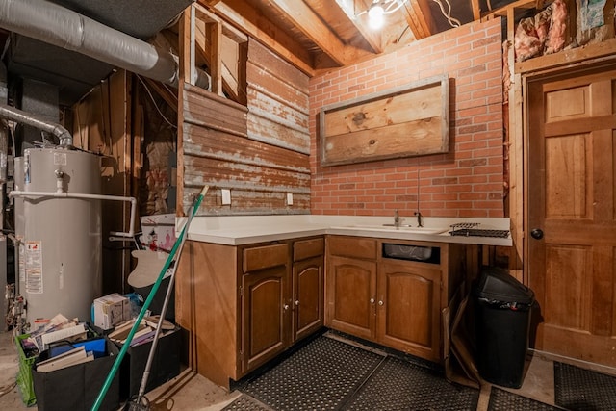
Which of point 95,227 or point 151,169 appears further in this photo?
point 151,169

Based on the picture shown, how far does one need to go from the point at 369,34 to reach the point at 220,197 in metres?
1.98

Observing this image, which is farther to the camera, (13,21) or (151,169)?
(151,169)

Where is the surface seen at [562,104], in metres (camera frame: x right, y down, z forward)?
(1.86, -0.74, 2.06)

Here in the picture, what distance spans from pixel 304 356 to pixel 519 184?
6.70 ft

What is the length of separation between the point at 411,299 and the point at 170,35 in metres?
3.28

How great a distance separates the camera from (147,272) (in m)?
2.30

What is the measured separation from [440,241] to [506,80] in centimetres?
141

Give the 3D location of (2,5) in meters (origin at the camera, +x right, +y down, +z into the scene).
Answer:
(-1.60, -1.05, 1.49)

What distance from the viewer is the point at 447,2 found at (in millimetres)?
2342

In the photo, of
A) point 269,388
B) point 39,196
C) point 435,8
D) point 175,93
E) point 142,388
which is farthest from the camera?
point 175,93

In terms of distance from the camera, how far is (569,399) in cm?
158

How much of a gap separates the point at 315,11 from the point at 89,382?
10.2 ft

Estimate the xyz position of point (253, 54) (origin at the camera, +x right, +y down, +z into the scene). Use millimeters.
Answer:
(-473, -1314, 2463)

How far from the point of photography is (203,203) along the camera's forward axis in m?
2.06

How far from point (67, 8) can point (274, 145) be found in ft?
5.45

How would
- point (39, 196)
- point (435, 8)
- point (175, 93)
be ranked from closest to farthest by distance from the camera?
1. point (39, 196)
2. point (435, 8)
3. point (175, 93)

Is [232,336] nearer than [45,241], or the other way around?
[232,336]

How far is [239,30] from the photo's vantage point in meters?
2.36

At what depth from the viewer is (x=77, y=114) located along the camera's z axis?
3615 millimetres

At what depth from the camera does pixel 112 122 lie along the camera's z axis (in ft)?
10.6

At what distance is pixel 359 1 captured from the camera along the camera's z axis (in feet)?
8.05

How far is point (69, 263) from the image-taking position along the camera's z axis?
212cm
